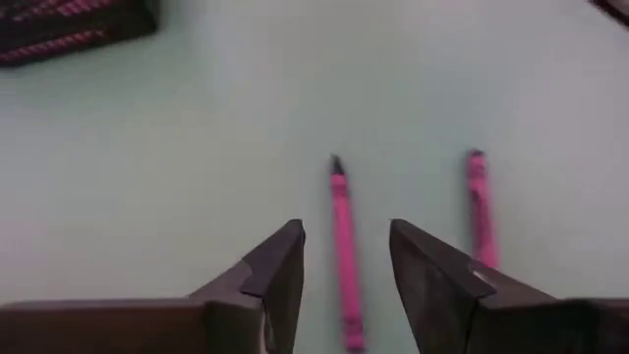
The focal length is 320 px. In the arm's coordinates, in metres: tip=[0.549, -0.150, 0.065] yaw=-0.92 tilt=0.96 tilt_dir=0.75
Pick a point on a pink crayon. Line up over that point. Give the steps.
Pink crayon: at (348, 271)
Spot straight below the gripper: (352, 272)
Gap right in the image ≈ -0.002 m
Gap up in the image ≈ 0.000 m
Image right, in the arm's axes = (cos(yaw), sin(yaw)) = (cos(-0.92), sin(-0.92)) = (0.606, -0.796)
Image up, in the arm's axes = (-sin(yaw), cos(yaw)) = (0.796, 0.606)
Move = gap right · image right + gap up · image up = -0.002 · (0.606, -0.796) + 0.000 · (0.796, 0.606) = (-0.001, 0.002) m
Target = tip + move = (0.549, -0.150) + (-0.001, 0.002) = (0.548, -0.148) m
Distance to move = √((-0.001)² + 0.002²) = 0.002 m
Lined up to begin with (within 0.02 m)? 0.002 < 0.02, so yes
